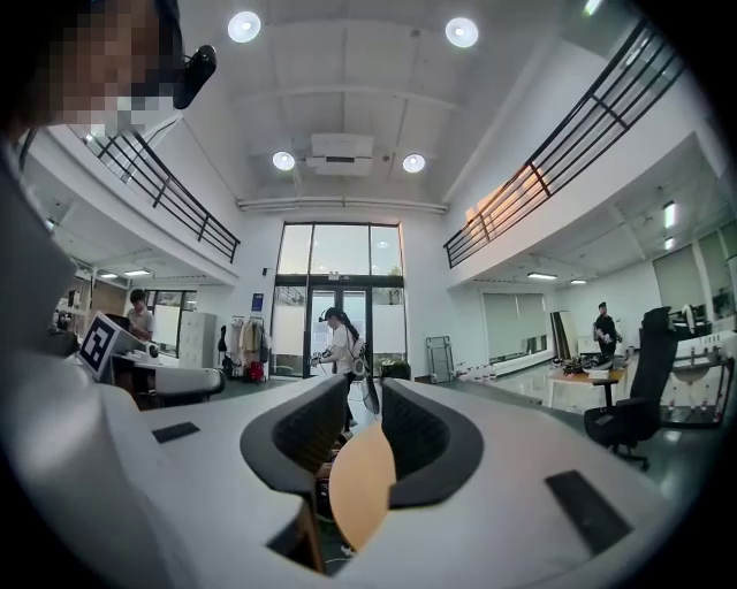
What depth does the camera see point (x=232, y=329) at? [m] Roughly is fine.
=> 3.21
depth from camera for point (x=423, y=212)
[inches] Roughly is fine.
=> 182
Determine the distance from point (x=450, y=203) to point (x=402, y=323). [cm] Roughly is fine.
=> 348
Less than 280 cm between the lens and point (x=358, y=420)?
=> Yes.
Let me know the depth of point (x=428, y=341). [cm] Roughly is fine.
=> 382
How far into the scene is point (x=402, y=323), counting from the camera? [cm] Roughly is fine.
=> 420
